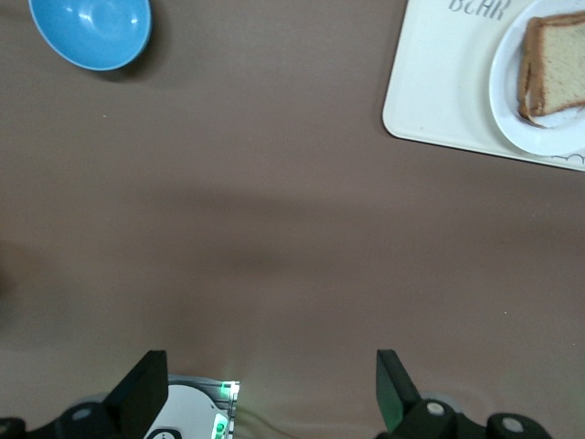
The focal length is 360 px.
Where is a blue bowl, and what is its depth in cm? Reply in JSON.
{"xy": [98, 34], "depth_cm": 45.3}
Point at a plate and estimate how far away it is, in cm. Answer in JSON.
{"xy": [561, 139], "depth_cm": 54.4}
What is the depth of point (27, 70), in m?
0.472
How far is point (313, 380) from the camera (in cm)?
66.1
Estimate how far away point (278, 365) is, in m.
0.645
